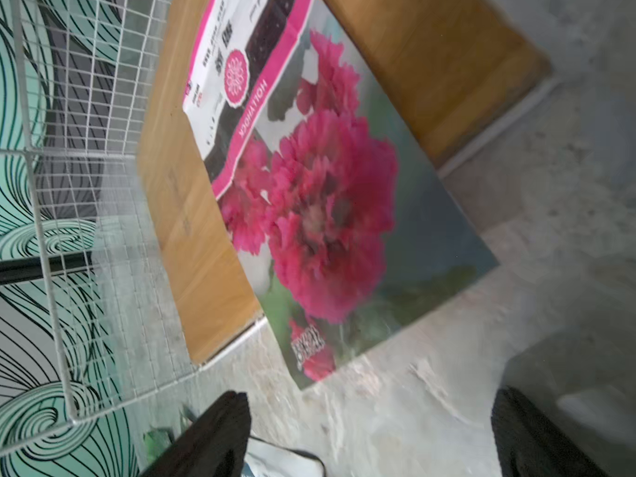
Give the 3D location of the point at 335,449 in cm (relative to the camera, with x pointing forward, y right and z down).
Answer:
(15.1, 0.9, 9.2)

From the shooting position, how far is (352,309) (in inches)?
4.87

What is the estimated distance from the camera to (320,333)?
0.14 m

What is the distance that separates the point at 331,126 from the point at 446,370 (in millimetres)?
89

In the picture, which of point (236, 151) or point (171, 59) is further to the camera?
point (171, 59)

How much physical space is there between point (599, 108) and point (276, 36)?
11.8 centimetres

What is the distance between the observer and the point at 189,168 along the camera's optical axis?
0.725ft

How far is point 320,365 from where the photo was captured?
14.7 centimetres

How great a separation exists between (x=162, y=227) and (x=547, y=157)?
282 mm

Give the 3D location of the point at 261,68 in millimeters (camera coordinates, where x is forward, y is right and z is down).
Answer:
(143, -24, -71)

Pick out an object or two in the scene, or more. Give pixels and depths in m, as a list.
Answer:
- seed bag (320, 184): 0.124 m

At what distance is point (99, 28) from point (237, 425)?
40.9 cm

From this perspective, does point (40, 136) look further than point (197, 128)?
Yes

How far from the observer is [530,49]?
2.70 inches

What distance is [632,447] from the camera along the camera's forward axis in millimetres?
66

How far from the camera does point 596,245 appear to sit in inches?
2.59

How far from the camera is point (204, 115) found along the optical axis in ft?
0.63

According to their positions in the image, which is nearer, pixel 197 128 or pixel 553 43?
pixel 553 43
